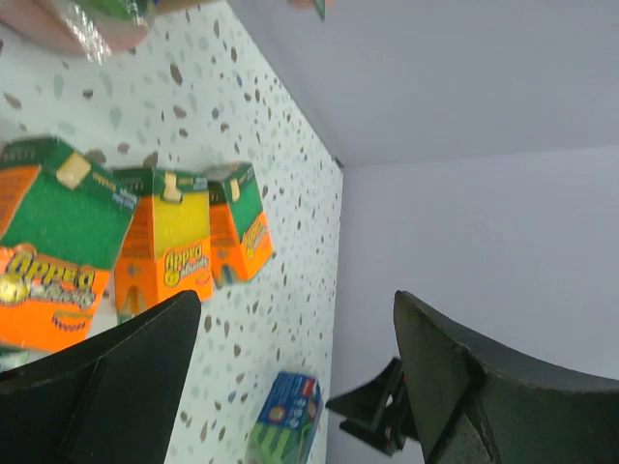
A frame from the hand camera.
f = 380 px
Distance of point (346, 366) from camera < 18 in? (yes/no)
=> no
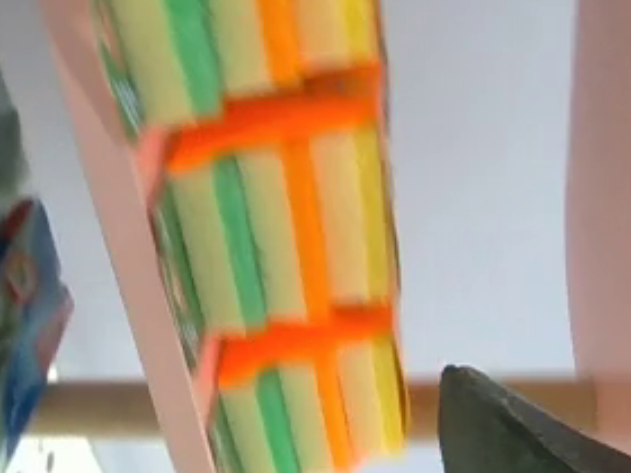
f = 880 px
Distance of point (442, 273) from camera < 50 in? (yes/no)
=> yes
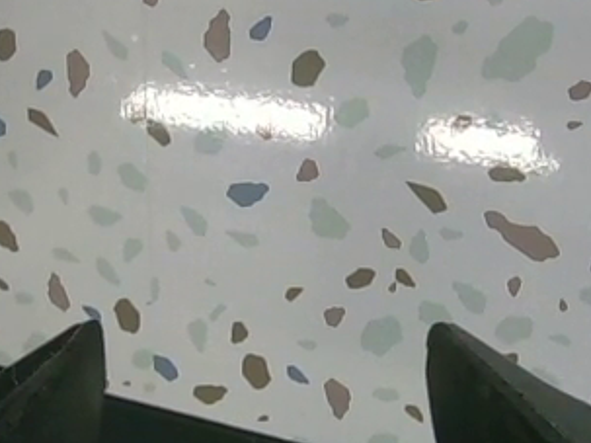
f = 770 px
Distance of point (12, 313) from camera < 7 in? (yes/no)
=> no
